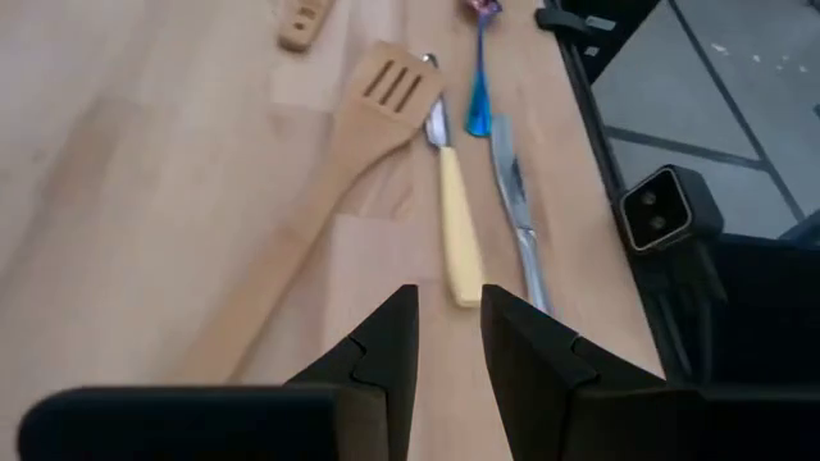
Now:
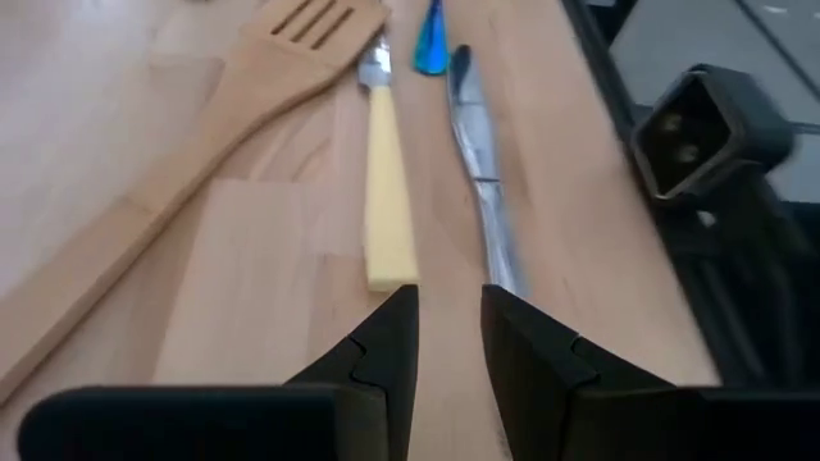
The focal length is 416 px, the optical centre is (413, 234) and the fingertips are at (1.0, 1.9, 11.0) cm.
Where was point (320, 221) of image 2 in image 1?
[414, 252]
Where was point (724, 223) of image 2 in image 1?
[675, 270]
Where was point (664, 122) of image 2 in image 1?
[644, 197]
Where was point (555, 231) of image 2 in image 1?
[568, 268]
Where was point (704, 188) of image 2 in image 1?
[666, 247]
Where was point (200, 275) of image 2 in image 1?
[340, 291]
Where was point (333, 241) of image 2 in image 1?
[425, 268]
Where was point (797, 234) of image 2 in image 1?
[720, 287]
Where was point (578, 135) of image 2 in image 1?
[582, 195]
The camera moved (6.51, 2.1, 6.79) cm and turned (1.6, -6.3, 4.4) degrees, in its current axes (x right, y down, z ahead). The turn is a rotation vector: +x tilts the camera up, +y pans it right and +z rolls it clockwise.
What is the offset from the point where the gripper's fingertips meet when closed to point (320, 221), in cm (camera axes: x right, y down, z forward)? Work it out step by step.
Match in image 1: (414, 252)
Lens distortion: small
Corrected for the turn = (414, 252) rotated by (-1.6, 6.3, -4.4) degrees = (462, 262)
Parallax in x = 462 − 320 = 142 px
Pixels from centre = 462 − 413 = 49 px
Depth = (focal length × move right − pixels from centre × move ahead) ÷ parallax = (416 × 6.51 − 49 × 6.79) ÷ 142 = (2708.16 − 332.71) ÷ 142 = 2375.45 ÷ 142 = 16.7 cm
Right of the camera = (x − centre x) × depth ÷ focal length = (320 − 413) × 16.7 ÷ 416 = -3.7 cm
Down from the camera = (y − centre y) × depth ÷ focal length = (221 − 234) × 16.7 ÷ 416 = -0.5 cm
Offset = (right, down, depth) − fingertips = (-3.7, -0.5, 16.7) − (1.0, 1.9, 11.0) = (-4.7, -2.4, 5.7) cm
Is that point where the fingertips would close? no
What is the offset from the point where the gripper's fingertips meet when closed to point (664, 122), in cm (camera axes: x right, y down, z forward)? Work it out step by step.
Match in image 1: (644, 197)
Lens distortion: small
Corrected for the turn = (644, 197) rotated by (-1.6, 6.3, -4.4) degrees = (704, 186)
Parallax in y = 186 − 122 = 64 px
Pixels from centre = 186 − 234 = -48 px
Depth = (focal length × move down − pixels from centre × move ahead) ÷ parallax = (416 × 2.1 − (-48) × 6.79) ÷ 64 = (873.6 − (-325.92)) ÷ 64 = 1199.52 ÷ 64 = 18.7 cm
Right of the camera ≈ 11.4 cm
Down from the camera ≈ -5.1 cm
Offset = (right, down, depth) − fingertips = (11.4, -5.1, 18.7) − (1.0, 1.9, 11.0) = (10.4, -7.0, 7.7) cm
Is that point where the fingertips would close? no
